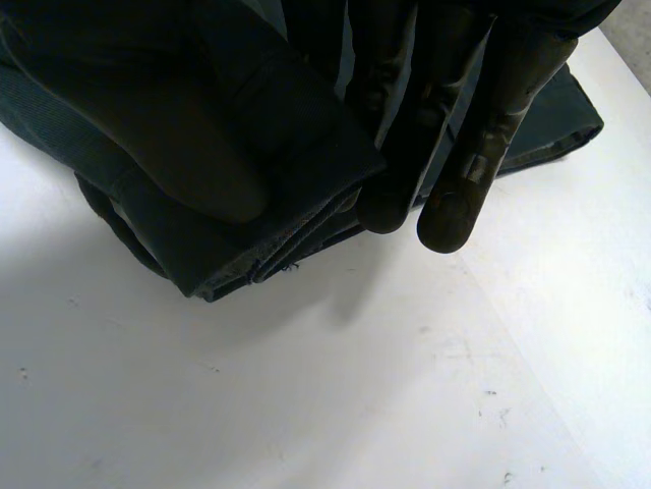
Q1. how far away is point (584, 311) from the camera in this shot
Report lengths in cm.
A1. It's about 24.9cm away.

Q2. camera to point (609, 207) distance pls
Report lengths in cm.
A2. It's 32.6cm away.

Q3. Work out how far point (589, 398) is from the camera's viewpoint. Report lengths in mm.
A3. It's about 217mm away.

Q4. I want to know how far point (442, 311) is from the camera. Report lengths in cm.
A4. Roughly 19.2cm from the viewpoint.

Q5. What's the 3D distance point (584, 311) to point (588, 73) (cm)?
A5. Straight line: 33.2cm.

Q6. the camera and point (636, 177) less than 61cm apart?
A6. Yes

